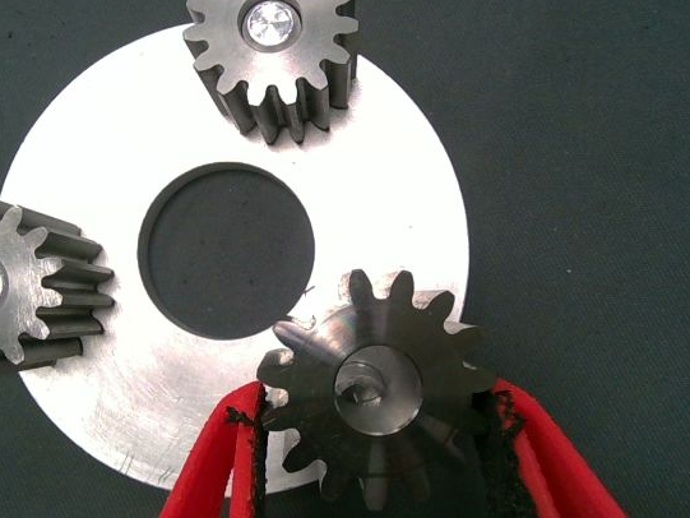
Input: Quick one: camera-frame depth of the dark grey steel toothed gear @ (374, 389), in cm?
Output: 8.7 cm
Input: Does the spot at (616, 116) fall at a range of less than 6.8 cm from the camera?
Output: No
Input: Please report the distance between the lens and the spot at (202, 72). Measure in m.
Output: 0.119 m
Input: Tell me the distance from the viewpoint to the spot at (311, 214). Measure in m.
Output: 0.143 m
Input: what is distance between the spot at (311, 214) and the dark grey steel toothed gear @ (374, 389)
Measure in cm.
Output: 6.8 cm
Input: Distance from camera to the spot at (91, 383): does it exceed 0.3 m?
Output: No
